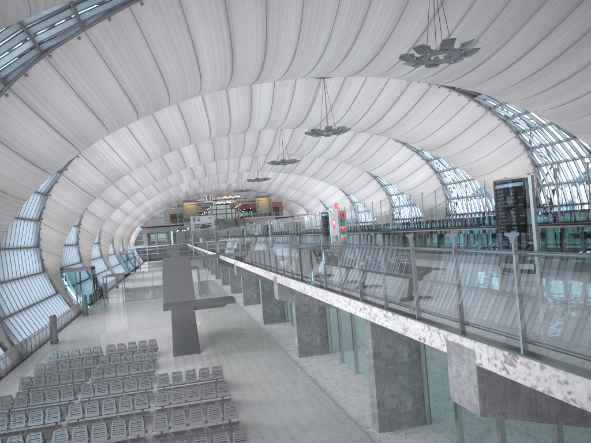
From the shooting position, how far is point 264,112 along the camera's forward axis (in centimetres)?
4790

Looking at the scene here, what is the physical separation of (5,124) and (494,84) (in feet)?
105

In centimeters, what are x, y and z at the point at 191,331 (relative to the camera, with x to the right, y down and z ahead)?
(-596, 635, 2943)

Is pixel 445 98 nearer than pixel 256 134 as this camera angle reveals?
Yes

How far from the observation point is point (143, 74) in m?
27.5

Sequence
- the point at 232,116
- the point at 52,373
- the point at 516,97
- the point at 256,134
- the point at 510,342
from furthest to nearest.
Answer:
the point at 256,134 → the point at 232,116 → the point at 516,97 → the point at 52,373 → the point at 510,342

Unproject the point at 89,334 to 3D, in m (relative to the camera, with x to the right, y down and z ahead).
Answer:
(-14.45, 7.92, 35.93)

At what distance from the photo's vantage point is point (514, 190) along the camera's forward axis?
9.60m

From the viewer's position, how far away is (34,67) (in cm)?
2384

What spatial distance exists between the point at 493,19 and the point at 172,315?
2634cm

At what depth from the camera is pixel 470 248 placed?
5009 mm

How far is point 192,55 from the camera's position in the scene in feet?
91.7

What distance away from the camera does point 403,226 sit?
20.7 m

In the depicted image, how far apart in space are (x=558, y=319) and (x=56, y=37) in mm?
25042

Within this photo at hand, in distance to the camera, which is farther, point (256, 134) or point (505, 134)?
point (256, 134)

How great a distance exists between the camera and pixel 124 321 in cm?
4043

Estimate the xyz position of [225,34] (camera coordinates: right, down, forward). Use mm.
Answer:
(-3765, -10054, 27477)

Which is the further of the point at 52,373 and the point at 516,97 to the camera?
the point at 516,97

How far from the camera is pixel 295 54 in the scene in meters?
31.2

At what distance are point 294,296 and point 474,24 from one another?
23966 millimetres

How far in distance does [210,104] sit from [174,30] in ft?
60.8

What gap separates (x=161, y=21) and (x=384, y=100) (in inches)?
1106

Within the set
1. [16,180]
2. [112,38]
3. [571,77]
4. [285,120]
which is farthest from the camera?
[285,120]
